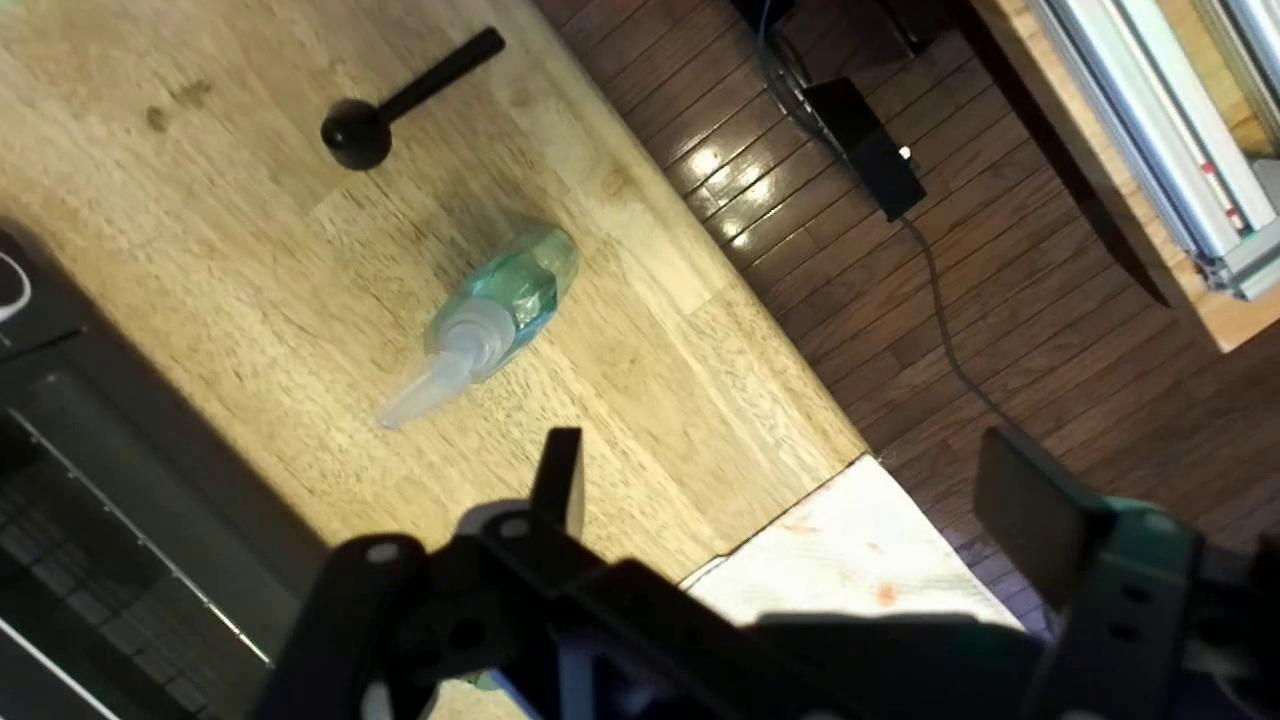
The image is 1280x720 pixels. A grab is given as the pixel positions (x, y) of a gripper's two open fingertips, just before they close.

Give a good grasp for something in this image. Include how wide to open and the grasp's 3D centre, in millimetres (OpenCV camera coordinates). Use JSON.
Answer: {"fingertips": [[315, 135], [401, 137]], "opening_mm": 47, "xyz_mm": [-157, -125, 402]}

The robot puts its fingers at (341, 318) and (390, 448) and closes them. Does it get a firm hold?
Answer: No

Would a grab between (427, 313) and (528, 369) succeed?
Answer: Yes

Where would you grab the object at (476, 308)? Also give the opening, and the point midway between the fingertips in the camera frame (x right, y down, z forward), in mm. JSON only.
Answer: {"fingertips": [[430, 296], [504, 415]], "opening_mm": 56, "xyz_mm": [-71, -3, 293]}

